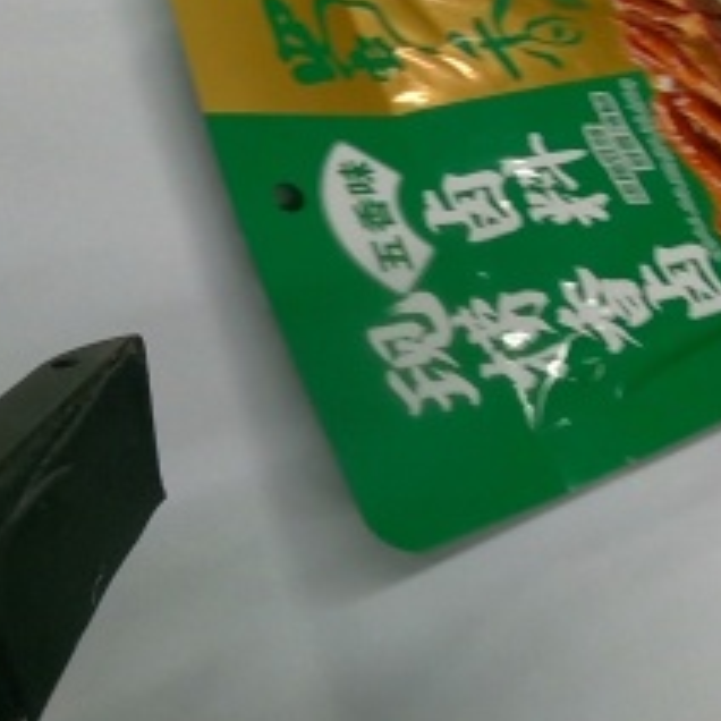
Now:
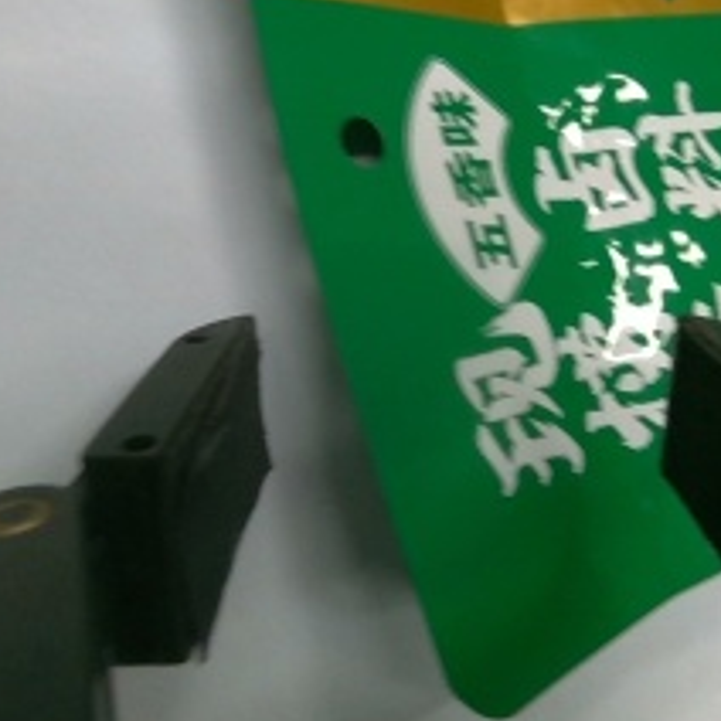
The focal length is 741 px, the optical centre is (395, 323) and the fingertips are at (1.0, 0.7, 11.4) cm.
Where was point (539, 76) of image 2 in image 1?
[420, 144]
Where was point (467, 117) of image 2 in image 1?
[367, 176]
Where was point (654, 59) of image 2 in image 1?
[511, 121]
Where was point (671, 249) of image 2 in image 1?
[539, 247]
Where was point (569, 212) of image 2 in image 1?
[454, 231]
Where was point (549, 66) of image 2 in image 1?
[427, 136]
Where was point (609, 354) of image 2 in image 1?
[496, 324]
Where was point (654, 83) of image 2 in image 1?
[512, 137]
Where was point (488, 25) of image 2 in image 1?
[377, 117]
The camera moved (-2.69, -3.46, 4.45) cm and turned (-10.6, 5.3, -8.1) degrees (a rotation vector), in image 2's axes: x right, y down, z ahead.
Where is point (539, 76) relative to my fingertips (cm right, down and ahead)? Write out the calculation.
Match in image 1: (420, 144)
Lens distortion: small
With the camera's turn undone = (420, 144) rotated by (10.6, -5.3, 8.1) degrees = (388, -8)
Disparity in x = 388 − 539 = -151 px
Pixels from centre = 388 − 395 = -7 px
Depth = (focal length × move right − pixels from centre × move ahead) ÷ disparity = (741 × (-2.69) − (-7) × 4.45) ÷ (-151) = (-1993.29 − (-31.15)) ÷ (-151) = -1962.14 ÷ (-151) = 13.0 cm
Right of the camera = (x − centre x) × depth ÷ focal length = (539 − 395) × 13.0 ÷ 741 = 2.5 cm
Down from the camera = (y − centre y) × depth ÷ focal length = (76 − 323) × 13.0 ÷ 741 = -4.3 cm
Offset = (right, down, depth) − fingertips = (2.5, -4.3, 13.0) − (1.0, 0.7, 11.4) = (1.5, -5.0, 1.6) cm
If I closed now, would that point be between the fingertips? no
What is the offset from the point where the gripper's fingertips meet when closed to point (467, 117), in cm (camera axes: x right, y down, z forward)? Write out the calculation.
Match in image 1: (367, 176)
Lens distortion: small
With the camera's turn undone = (367, 176) rotated by (10.6, -5.3, 8.1) degrees = (327, 17)
Disparity in x = 327 − 467 = -140 px
Pixels from centre = 327 − 395 = -68 px
Depth = (focal length × move right − pixels from centre × move ahead) ÷ disparity = (741 × (-2.69) − (-68) × 4.45) ÷ (-140) = (-1993.29 − (-302.6)) ÷ (-140) = -1690.69 ÷ (-140) = 12.1 cm
Right of the camera = (x − centre x) × depth ÷ focal length = (467 − 395) × 12.1 ÷ 741 = 1.2 cm
Down from the camera = (y − centre y) × depth ÷ focal length = (117 − 323) × 12.1 ÷ 741 = -3.4 cm
Offset = (right, down, depth) − fingertips = (1.2, -3.4, 12.1) − (1.0, 0.7, 11.4) = (0.2, -4.1, 0.7) cm
If I closed now, would that point be between the fingertips? no
